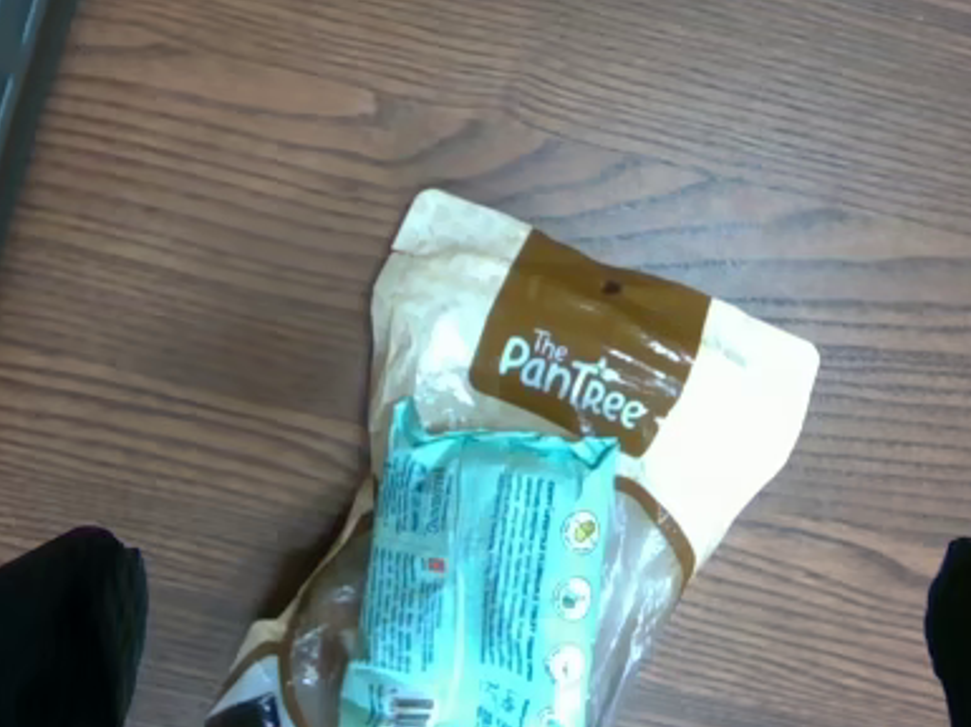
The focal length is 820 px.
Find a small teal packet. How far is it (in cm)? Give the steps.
Location: (472, 665)
Opposite edges: (370, 569), (598, 594)
Size in pixels = √((598 - 370)² + (594 - 569)²) = 229 px
Physical size ≈ 7.0 cm
Distance = focal length · physical size / size in pixels = 820 · 7.0 / 229 = 25.1 cm
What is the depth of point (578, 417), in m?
0.271
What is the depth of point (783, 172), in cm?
31.8
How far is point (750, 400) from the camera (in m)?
0.280
